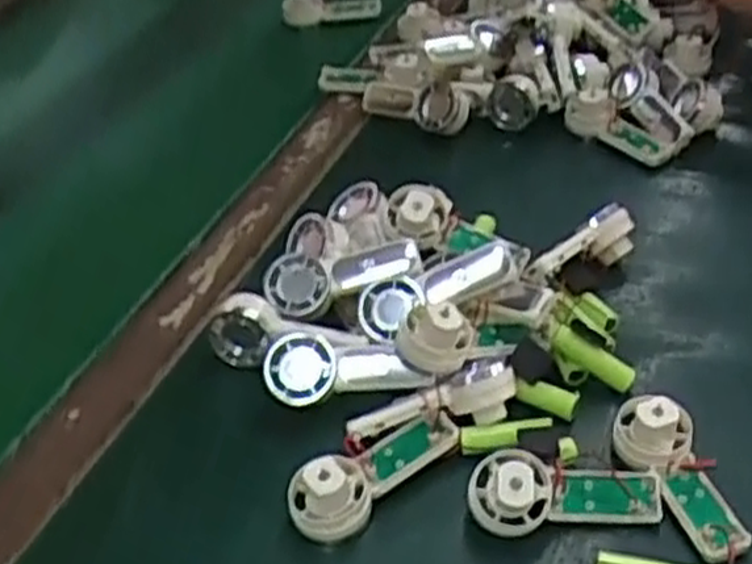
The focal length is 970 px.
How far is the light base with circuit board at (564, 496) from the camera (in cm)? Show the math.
Edge pixels: (466, 497), (658, 479)
Real size ~ 9.6 cm
Size in pixels = sqrt((658 - 466)**2 + (497 - 479)**2) = 193 px
Distance from the camera = focal length * real size / size in pixels = 970 * 9.6 / 193 = 48.2 cm
